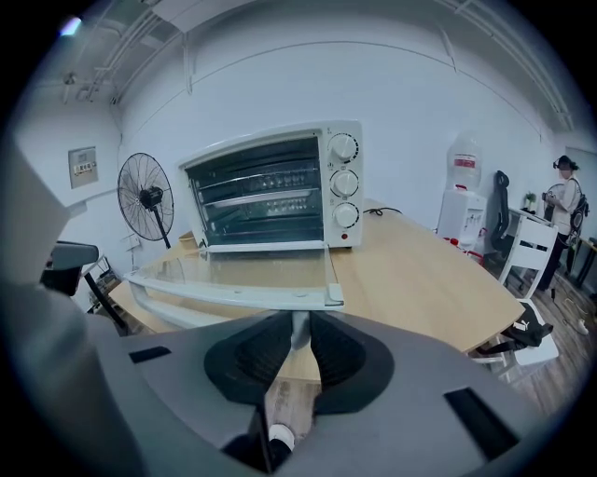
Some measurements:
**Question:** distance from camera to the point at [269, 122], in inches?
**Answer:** 34.9 inches

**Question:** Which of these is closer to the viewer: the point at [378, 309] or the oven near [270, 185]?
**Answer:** The point at [378, 309]

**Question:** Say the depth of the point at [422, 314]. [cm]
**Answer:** 14.7 centimetres

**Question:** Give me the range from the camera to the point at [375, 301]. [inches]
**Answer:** 7.4 inches

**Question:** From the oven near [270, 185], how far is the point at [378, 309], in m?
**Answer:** 0.310 metres

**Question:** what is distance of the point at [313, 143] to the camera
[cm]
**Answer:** 23.7 centimetres

